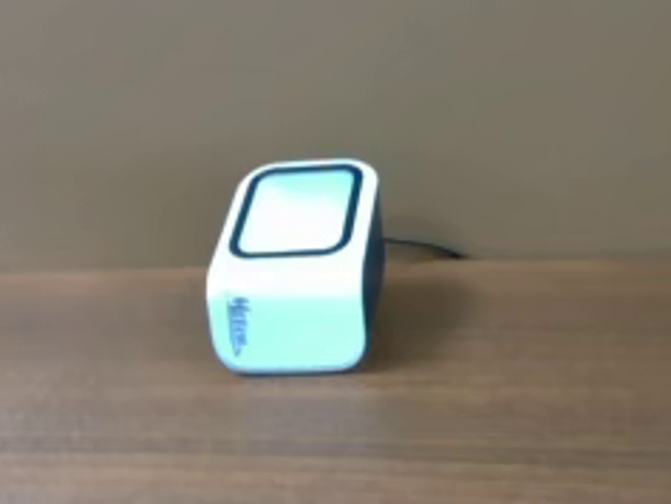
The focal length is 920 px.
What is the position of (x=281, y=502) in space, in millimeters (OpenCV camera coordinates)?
(-23, 114, 421)

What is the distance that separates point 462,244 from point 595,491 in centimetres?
27.2

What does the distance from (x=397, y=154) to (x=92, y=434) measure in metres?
0.26

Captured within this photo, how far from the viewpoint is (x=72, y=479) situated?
464 millimetres

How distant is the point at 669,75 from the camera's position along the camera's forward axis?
1.803ft

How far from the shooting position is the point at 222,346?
528mm

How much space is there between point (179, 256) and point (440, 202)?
0.666ft

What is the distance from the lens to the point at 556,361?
0.50 m

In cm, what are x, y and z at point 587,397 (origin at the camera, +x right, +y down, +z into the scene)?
(12.9, 7.5, 45.6)

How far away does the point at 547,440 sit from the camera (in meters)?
0.43

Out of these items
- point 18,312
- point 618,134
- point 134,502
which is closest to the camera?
point 134,502

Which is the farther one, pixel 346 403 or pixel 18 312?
pixel 18 312

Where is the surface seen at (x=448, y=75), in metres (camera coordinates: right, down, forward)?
(0.074, -0.113, 0.588)

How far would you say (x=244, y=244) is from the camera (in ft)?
1.77

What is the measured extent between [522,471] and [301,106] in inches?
12.20

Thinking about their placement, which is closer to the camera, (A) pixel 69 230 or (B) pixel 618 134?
(B) pixel 618 134

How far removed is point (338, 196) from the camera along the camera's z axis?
55.7 cm

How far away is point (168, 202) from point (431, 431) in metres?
0.31

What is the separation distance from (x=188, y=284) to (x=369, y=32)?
219 millimetres

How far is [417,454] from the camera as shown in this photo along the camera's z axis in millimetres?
436

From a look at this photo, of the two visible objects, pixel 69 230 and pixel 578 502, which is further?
pixel 69 230

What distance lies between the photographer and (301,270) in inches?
20.15

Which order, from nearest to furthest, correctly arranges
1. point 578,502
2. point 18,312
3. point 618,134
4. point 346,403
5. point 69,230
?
1. point 578,502
2. point 346,403
3. point 618,134
4. point 18,312
5. point 69,230
